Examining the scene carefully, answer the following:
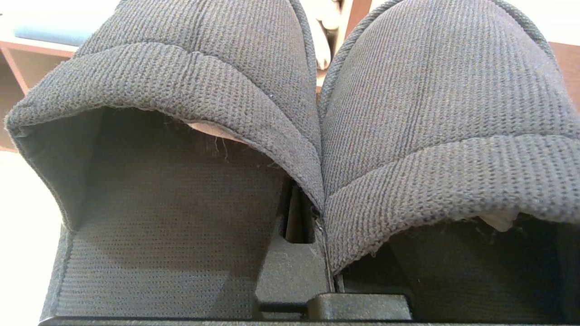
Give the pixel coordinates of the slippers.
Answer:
[290, 112]

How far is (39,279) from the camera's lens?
702mm

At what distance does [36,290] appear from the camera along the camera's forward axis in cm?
68.5
